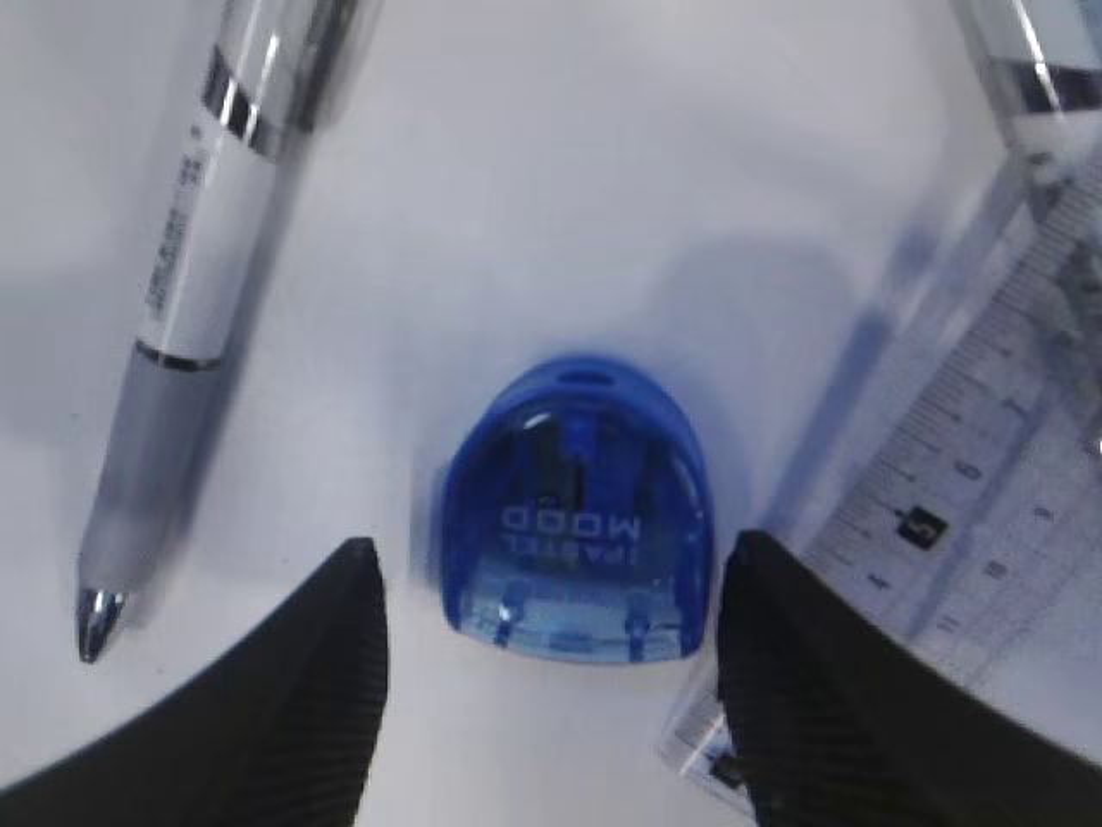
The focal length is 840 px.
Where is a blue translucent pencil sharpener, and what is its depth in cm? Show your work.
Pixel: (575, 521)
Edge pixels: (575, 359), (575, 660)
Size in pixels = 660 − 359 = 301 px
Actual size ≈ 4.1 cm
Distance from the camera = focal length × actual size ÷ size in pixels = 840 × 4.1 ÷ 301 = 11.4 cm
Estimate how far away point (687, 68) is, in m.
0.110
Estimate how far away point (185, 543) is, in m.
0.139
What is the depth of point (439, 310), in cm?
12.3
